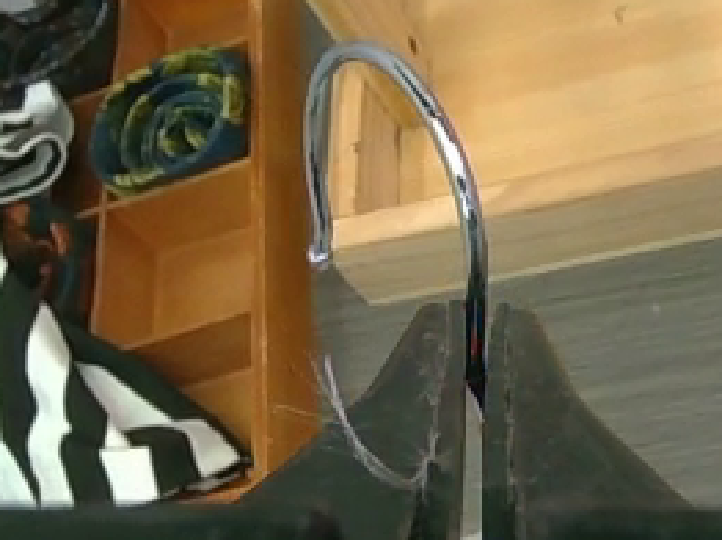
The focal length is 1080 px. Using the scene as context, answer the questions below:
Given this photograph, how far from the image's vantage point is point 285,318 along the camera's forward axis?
0.497 meters

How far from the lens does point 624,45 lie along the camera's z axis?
0.520m

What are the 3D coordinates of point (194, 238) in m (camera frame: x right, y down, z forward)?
(-0.085, -0.017, 0.573)

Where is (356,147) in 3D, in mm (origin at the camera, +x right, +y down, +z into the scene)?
(-1, -57, 500)

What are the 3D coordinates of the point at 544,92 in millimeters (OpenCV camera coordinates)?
(91, -88, 528)

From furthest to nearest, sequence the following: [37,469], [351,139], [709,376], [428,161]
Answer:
[428,161]
[351,139]
[37,469]
[709,376]

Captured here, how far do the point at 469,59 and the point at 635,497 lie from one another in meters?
0.495

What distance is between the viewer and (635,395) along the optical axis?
43.6 cm

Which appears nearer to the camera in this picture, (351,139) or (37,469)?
(37,469)

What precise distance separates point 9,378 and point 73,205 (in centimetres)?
13.4

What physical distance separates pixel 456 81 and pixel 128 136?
0.172 meters

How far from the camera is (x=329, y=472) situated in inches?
3.59

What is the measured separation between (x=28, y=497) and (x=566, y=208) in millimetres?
253

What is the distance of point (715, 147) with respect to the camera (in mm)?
417

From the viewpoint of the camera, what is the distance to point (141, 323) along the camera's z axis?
554 millimetres

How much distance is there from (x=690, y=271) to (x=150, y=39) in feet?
1.166

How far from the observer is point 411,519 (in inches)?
3.12

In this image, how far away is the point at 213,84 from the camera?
1.884 ft

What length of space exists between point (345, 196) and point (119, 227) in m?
0.135

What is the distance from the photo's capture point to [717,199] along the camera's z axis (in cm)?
43.2

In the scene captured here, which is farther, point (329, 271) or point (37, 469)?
point (329, 271)

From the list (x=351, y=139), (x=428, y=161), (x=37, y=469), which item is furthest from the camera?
(x=428, y=161)

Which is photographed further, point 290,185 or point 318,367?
point 290,185
